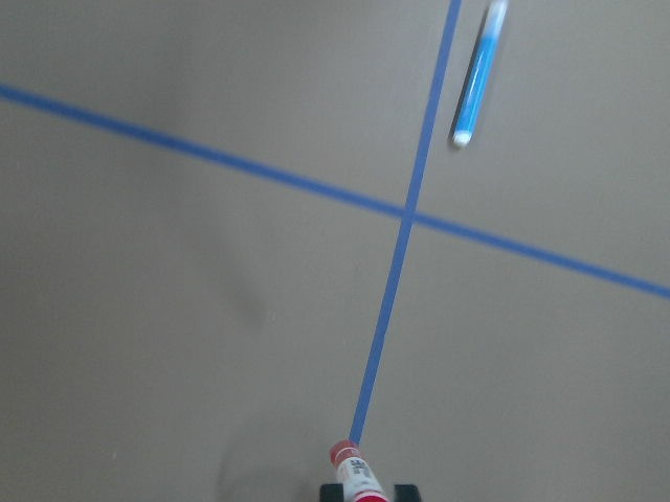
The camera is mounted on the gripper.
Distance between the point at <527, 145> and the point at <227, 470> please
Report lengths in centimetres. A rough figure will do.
39
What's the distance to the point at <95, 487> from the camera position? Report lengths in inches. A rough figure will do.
14
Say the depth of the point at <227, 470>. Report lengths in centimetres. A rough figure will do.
38
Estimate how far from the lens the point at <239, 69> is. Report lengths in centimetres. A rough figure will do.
41
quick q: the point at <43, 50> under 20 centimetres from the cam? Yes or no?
No.
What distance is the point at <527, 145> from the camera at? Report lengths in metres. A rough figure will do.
0.47
